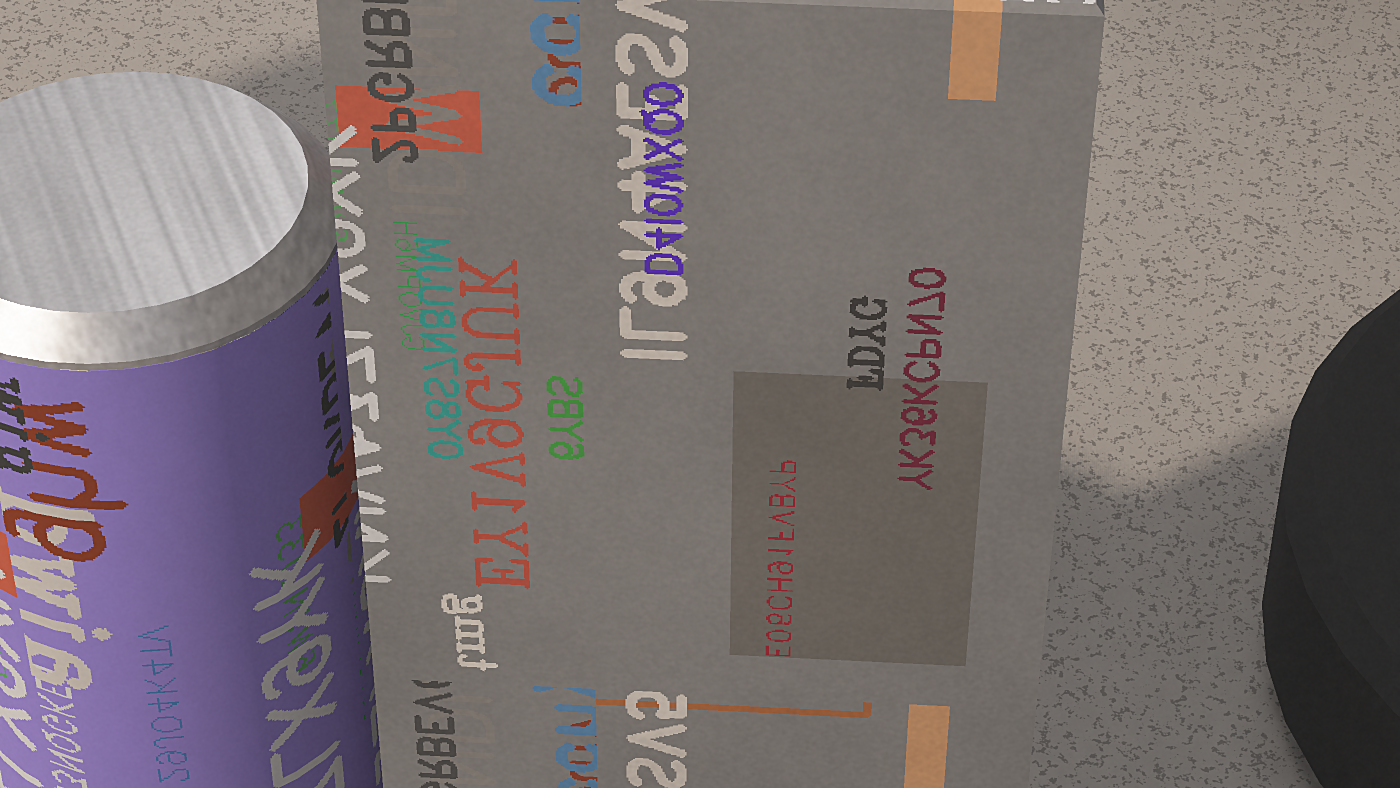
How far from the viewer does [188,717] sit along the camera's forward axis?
0.42 meters

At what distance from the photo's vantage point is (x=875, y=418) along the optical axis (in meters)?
0.35

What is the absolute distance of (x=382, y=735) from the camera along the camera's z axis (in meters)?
0.39

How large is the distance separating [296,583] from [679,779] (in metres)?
0.06

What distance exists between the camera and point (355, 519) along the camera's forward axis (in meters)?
0.42

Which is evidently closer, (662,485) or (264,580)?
(662,485)

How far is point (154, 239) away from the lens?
1.283ft

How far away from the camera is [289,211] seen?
0.40 m

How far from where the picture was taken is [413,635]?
14.84 inches

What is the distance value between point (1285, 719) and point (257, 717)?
167 millimetres

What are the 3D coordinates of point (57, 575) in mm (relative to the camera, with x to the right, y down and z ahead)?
(-75, 21, 404)

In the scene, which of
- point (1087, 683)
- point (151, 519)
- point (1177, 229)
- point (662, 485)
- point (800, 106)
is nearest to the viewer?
point (800, 106)

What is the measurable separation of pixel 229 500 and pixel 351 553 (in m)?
0.03

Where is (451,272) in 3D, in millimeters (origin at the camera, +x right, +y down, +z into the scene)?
(-25, -12, 342)

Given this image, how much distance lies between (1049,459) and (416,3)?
8.2 centimetres

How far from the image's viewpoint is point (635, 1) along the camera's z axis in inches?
12.57

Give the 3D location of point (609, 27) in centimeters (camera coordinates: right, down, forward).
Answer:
(-0.8, -3.4, 32.2)

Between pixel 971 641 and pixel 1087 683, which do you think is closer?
pixel 971 641

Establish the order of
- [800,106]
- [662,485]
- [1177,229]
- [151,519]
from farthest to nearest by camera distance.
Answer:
[1177,229] → [151,519] → [662,485] → [800,106]

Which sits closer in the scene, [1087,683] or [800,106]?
[800,106]

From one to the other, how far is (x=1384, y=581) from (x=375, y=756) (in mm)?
147

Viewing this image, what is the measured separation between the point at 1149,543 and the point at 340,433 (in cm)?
17.9

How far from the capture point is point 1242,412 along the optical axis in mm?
571
